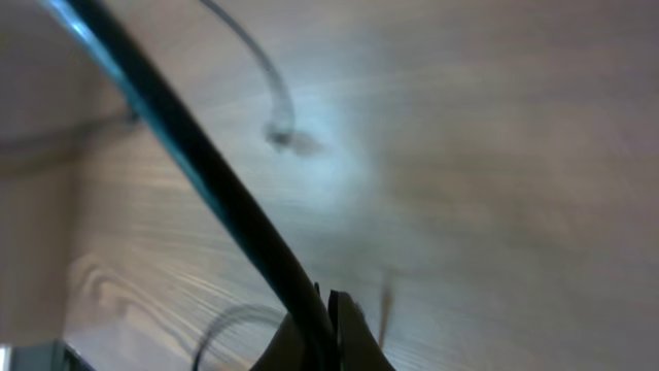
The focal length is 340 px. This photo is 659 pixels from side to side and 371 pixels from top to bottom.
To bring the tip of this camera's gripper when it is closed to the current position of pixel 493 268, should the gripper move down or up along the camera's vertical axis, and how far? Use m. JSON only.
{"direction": "down", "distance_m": 0.036}

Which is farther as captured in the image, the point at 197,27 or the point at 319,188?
the point at 197,27

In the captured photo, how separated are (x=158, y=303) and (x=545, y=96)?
0.64 metres

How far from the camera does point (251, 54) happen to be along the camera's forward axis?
0.49 m

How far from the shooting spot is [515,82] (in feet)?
0.92

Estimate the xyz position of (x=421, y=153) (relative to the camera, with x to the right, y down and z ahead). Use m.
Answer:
(0.093, -0.031, 0.325)

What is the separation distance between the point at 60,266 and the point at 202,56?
682mm

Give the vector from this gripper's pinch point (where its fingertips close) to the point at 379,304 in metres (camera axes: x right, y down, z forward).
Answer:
(0.055, 0.087, 0.244)

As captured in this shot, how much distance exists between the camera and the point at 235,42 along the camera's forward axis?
515 mm

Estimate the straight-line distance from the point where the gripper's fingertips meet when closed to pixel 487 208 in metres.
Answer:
0.24

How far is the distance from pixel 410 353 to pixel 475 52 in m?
0.29

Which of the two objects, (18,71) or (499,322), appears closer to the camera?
(499,322)

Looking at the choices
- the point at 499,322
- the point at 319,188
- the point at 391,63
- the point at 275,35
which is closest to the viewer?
the point at 499,322

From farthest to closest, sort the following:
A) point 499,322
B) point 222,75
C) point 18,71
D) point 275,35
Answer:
1. point 18,71
2. point 222,75
3. point 275,35
4. point 499,322

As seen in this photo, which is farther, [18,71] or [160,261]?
[18,71]

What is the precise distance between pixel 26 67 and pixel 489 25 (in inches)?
37.91

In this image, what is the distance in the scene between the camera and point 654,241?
224 millimetres

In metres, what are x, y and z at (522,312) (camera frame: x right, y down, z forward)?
(0.157, 0.102, 0.265)

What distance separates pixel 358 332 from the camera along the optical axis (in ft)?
0.22

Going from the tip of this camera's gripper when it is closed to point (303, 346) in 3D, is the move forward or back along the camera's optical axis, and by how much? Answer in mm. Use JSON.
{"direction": "back", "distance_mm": 32}

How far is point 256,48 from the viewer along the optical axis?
48.2 cm

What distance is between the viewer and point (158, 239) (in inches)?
23.68

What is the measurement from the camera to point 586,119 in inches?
9.87

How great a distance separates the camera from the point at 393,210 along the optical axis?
0.34 metres

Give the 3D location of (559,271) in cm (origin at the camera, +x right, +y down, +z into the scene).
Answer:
(17.9, 6.6, 25.3)

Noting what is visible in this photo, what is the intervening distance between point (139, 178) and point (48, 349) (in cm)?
197.3
